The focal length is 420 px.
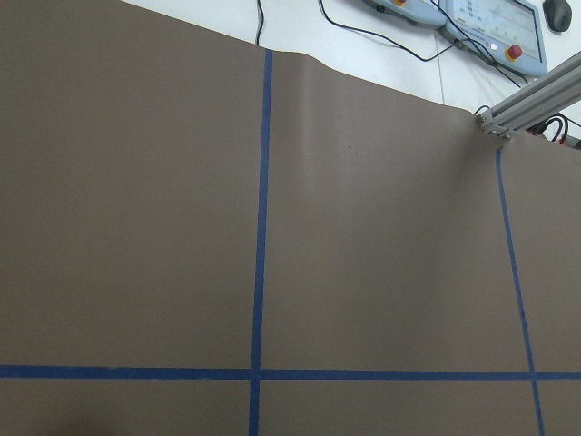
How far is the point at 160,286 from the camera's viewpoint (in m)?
0.408

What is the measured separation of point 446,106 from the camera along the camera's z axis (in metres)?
0.663

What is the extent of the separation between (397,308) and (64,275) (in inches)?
14.30

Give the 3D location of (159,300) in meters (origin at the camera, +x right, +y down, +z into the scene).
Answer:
(-0.126, 0.076, 0.404)

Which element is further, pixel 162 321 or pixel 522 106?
pixel 522 106

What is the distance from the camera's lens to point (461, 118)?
2.194 ft

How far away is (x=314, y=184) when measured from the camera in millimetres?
517

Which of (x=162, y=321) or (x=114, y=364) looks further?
(x=162, y=321)

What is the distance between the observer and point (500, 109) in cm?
65.0

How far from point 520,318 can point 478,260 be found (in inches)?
4.00

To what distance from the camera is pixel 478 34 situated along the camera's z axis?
89.9 cm

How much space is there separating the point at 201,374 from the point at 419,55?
2.405 ft

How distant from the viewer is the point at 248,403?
1.345ft

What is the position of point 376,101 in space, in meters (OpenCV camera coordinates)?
(0.122, -0.170, 0.602)

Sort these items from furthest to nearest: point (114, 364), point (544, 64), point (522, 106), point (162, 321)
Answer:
point (544, 64), point (522, 106), point (162, 321), point (114, 364)

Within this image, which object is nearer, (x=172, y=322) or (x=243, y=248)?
(x=172, y=322)

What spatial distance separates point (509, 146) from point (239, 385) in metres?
0.579

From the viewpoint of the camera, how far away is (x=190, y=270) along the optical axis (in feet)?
1.394

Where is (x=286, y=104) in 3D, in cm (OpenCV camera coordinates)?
(-0.6, -14.6, 53.4)

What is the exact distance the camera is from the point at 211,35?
51.8cm

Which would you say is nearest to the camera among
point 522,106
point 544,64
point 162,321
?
point 162,321

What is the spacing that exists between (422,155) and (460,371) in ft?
0.965

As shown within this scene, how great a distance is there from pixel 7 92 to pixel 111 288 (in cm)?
21.4
